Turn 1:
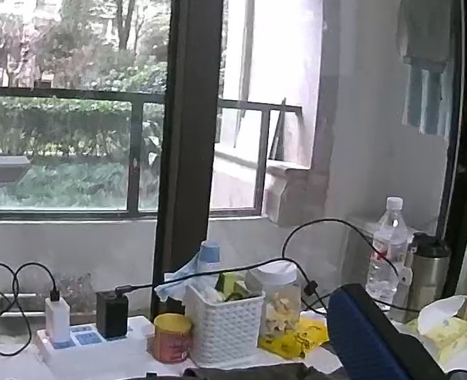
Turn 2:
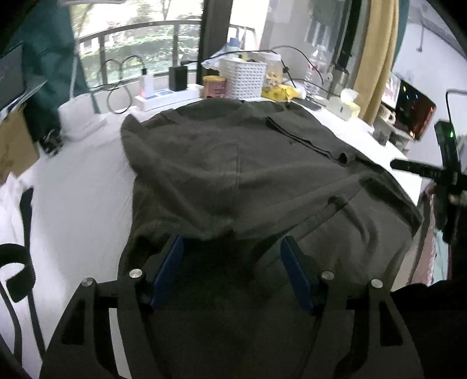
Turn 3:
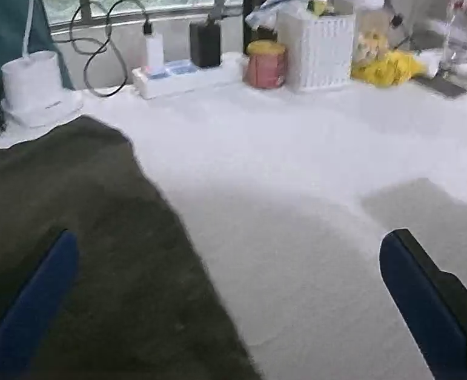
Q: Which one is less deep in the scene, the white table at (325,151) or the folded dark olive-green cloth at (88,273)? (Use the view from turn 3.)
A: The folded dark olive-green cloth.
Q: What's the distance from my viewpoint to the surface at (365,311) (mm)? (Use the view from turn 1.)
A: Approximately 99 millimeters.
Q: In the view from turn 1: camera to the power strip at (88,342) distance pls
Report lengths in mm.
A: Approximately 591 millimeters.
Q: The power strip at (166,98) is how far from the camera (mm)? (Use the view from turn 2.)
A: Approximately 364 millimeters.
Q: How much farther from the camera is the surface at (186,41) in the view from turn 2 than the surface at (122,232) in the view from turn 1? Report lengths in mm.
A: 651 millimeters.
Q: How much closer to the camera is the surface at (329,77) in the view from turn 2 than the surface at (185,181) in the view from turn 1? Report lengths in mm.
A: 235 millimeters.
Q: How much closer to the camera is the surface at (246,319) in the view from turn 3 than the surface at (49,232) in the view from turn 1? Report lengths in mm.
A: 428 millimeters.
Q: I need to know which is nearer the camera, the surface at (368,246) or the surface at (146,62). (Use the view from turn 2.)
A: The surface at (368,246).
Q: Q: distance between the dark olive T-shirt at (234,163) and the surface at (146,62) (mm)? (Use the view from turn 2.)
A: Approximately 1900 millimeters.
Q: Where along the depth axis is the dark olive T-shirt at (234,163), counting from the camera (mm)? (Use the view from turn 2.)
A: Approximately 240 millimeters.
